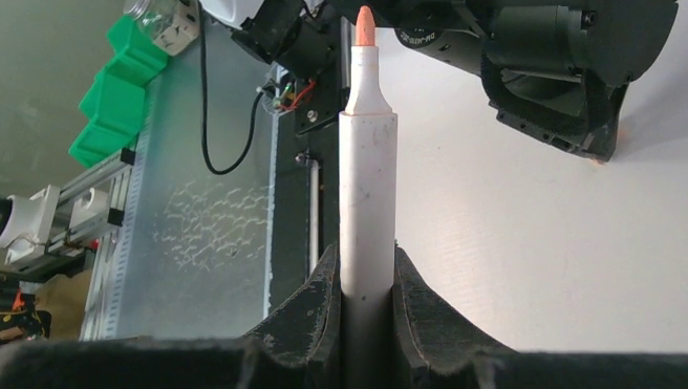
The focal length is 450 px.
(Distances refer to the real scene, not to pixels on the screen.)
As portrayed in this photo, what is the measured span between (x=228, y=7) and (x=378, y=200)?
41.9 centimetres

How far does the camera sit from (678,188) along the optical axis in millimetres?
298

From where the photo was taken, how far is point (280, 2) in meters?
0.493

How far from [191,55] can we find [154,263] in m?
0.400

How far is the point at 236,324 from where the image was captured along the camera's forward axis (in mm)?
535

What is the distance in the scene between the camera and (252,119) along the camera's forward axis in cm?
65.3

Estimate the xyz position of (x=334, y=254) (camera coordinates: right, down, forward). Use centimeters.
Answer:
(-0.3, 1.8, 13.6)

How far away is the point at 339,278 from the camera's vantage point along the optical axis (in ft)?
0.369

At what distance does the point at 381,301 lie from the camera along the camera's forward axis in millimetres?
102

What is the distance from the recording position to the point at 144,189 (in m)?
0.801

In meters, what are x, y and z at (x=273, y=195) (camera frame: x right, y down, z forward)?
(-0.087, 0.002, 0.570)

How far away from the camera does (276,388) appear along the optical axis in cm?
4.4

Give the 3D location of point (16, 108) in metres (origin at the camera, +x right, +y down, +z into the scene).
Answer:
(-1.217, -0.319, 1.757)

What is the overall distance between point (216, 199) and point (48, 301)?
23.63 inches

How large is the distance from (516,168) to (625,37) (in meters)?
0.229

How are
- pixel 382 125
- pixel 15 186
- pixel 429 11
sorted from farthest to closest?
pixel 15 186, pixel 429 11, pixel 382 125

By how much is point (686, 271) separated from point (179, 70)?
0.844m

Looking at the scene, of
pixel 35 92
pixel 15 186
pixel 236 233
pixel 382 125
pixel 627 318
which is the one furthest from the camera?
pixel 15 186

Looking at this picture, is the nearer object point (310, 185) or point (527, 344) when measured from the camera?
point (527, 344)

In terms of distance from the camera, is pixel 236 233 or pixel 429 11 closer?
pixel 429 11

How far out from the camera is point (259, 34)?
0.492 m

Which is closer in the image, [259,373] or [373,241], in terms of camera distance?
[259,373]

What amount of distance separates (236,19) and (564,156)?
33.9 centimetres
